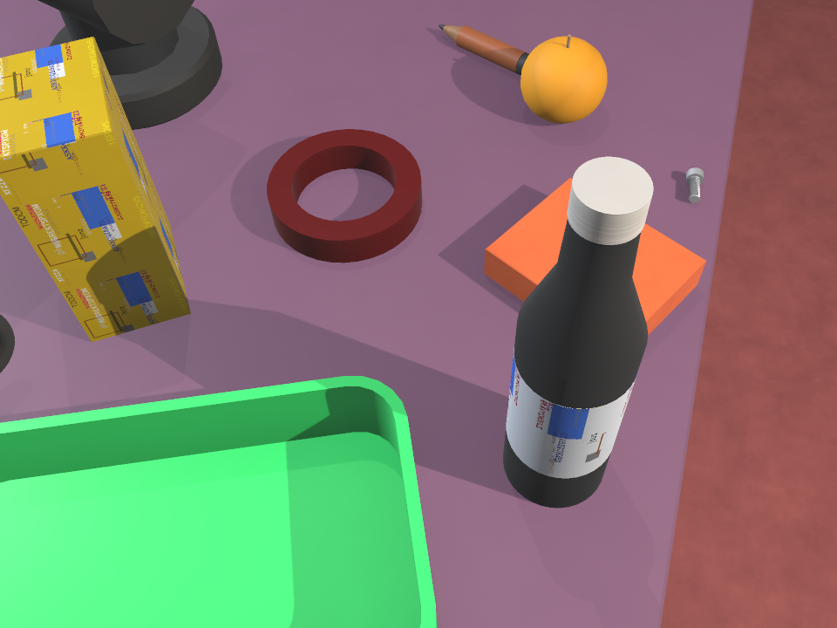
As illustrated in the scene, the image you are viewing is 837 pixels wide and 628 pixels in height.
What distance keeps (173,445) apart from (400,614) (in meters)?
0.165

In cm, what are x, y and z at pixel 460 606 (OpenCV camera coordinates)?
(2.3, 15.7, 45.4)

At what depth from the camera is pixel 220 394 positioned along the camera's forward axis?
470 millimetres

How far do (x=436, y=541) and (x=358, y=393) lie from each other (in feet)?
0.308

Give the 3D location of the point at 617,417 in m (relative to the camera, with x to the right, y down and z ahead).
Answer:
(0.098, 0.051, 0.415)

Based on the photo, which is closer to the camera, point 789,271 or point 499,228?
point 499,228

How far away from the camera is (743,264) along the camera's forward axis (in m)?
1.528

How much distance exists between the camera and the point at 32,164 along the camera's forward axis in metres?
0.441

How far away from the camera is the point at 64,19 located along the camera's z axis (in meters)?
0.651

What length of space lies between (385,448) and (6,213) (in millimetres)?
355

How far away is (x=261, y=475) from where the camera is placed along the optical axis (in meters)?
0.499

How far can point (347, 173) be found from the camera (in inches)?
25.56

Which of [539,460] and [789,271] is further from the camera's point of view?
[789,271]

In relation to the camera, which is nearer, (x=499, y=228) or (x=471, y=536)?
(x=471, y=536)

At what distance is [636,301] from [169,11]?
1.495 ft

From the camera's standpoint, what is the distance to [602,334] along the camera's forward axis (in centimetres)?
35.8

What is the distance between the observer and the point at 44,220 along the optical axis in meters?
0.472
